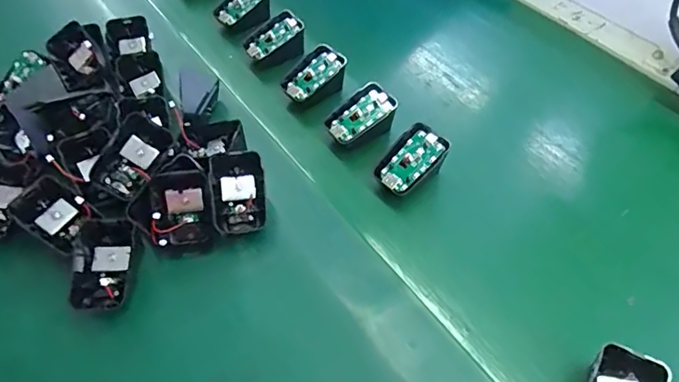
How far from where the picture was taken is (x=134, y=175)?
0.427 metres

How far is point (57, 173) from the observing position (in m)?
0.416

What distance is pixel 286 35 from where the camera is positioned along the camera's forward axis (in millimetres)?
554

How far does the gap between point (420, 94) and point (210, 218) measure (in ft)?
0.903

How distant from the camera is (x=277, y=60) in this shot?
55.7 centimetres

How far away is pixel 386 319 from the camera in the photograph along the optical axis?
0.363m

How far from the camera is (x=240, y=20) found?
0.599m

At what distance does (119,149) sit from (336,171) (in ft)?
0.638

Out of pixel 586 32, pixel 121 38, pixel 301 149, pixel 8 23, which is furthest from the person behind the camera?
pixel 8 23

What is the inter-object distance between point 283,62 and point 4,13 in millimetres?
568

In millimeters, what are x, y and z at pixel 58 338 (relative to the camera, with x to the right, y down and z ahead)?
(-226, 118, 396)

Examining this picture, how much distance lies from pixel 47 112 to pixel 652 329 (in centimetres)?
67.5

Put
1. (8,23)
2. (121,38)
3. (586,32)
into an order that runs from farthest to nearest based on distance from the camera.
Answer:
(8,23) > (586,32) > (121,38)

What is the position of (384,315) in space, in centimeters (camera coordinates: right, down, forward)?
(3.5, 9.4, 36.4)

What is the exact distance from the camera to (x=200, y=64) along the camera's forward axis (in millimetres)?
499

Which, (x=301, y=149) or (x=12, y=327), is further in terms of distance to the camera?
(x=301, y=149)

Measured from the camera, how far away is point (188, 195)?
395mm

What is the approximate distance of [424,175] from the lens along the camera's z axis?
0.433 meters

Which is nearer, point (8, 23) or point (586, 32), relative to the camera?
point (586, 32)

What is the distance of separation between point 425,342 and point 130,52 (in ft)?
1.426

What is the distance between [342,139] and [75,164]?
240 mm

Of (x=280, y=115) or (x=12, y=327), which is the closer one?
(x=12, y=327)

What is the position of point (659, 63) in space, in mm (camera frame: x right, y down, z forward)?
(376, -149, 553)
